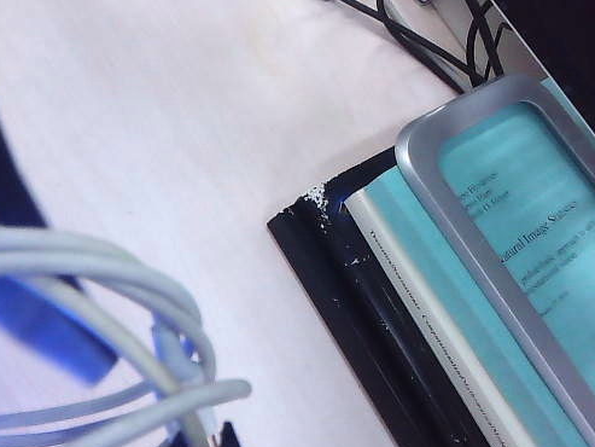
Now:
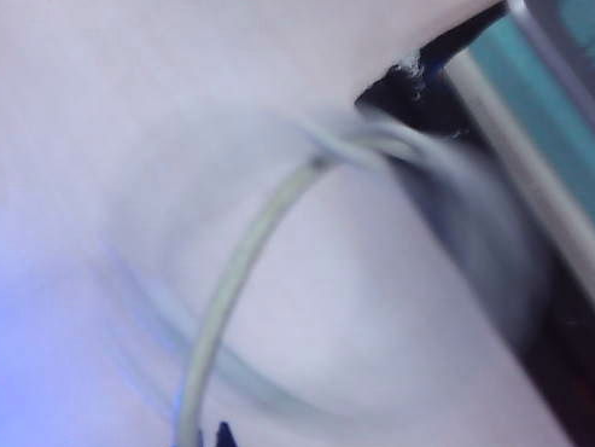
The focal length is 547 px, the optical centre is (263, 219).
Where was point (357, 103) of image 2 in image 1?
[270, 224]
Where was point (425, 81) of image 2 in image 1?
[327, 213]
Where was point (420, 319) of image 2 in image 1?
[321, 435]
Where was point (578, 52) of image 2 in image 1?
[454, 202]
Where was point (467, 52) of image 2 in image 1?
[362, 192]
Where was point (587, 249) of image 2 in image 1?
[466, 375]
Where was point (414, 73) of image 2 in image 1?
[318, 205]
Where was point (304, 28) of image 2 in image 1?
[225, 153]
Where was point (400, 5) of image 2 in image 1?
[312, 138]
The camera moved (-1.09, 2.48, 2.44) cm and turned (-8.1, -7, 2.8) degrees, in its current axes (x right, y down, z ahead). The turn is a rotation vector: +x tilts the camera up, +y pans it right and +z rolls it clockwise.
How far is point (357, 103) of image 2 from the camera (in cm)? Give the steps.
Same point in image 1: (270, 224)
Lens distortion: small
Without the rotation = (270, 224) rotated by (8.1, 7, -2.8) degrees = (336, 144)
Disparity in y = 144 − 103 = 41 px
Pixels from centre = 144 − 219 = -75 px
Depth = (focal length × move down − pixels from centre × move ahead) / disparity = (547 × 2.48 − (-75) × 2.44) / 41 = (1356.56 − (-183)) / 41 = 1539.56 / 41 = 37.6 cm
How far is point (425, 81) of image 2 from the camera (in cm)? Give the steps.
Same point in image 1: (327, 213)
Lens distortion: small
Without the rotation = (327, 213) rotated by (8.1, 7, -2.8) degrees = (395, 129)
Disparity in y = 129 − 81 = 48 px
Pixels from centre = 129 − 219 = -90 px
Depth = (focal length × move down − pixels from centre × move ahead) / disparity = (547 × 2.48 − (-90) × 2.44) / 48 = (1356.56 − (-219.6)) / 48 = 1576.16 / 48 = 32.8 cm
